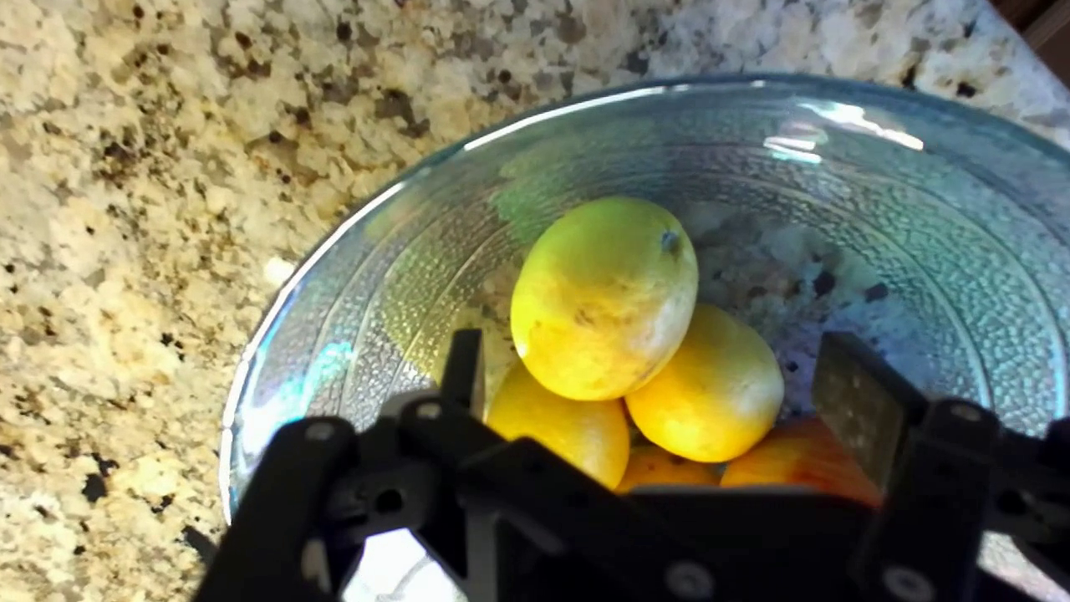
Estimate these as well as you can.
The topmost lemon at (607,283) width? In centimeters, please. 5.4 cm
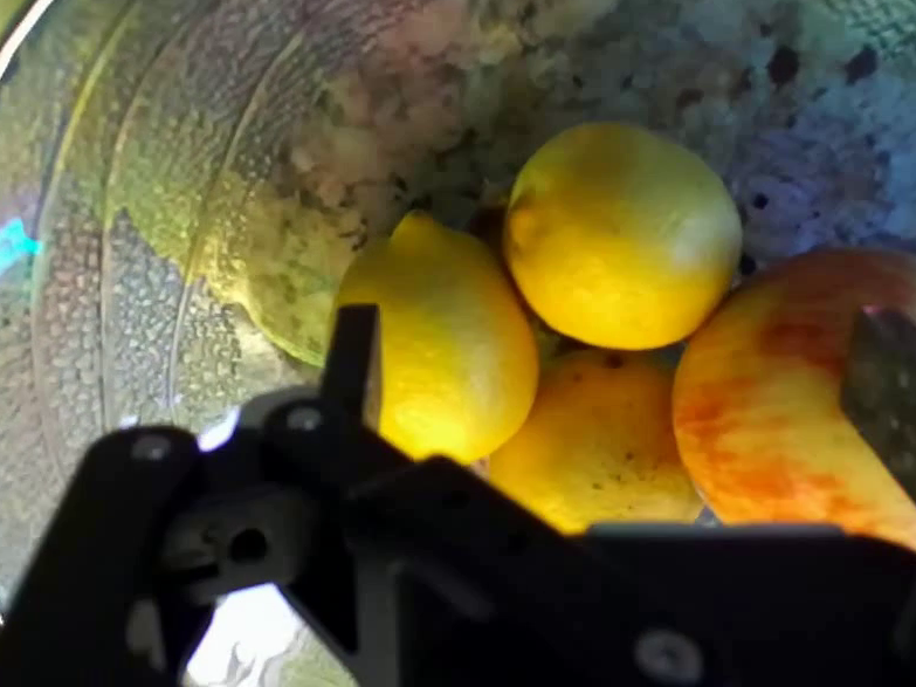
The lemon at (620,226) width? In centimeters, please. 5.8 cm
